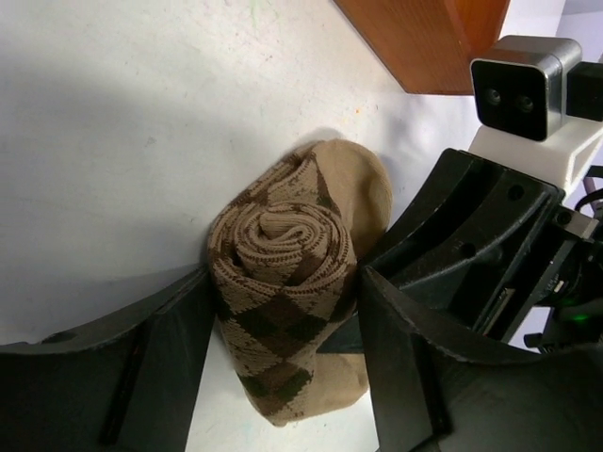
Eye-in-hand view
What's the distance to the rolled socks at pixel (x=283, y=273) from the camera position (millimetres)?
~135mm
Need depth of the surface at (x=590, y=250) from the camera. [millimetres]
~213mm
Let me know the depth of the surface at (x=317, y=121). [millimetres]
~183mm
